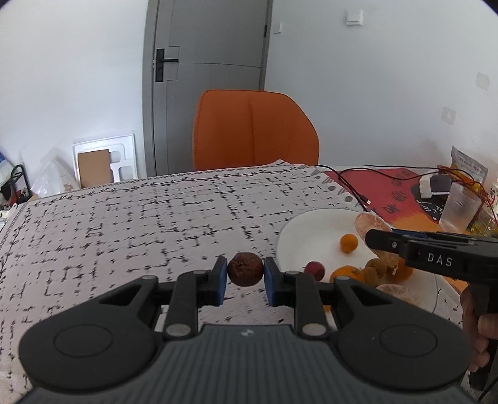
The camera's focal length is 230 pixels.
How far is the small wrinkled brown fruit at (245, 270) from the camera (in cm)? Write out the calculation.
Actual size ~ 2.1 cm
Edge pixels: (245, 252), (245, 287)
Apparent size = 287 - 252 = 35 px
Depth = focal length * actual size / apparent size = 230 * 2.1 / 35 = 13.8 cm
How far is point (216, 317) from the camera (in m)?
0.200
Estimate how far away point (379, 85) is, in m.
0.753
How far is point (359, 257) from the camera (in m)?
0.276
